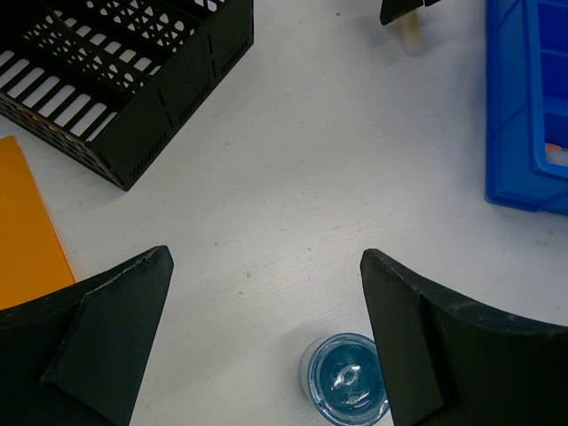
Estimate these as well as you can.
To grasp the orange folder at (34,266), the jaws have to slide left.
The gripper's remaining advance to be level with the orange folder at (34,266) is 0.089 m.
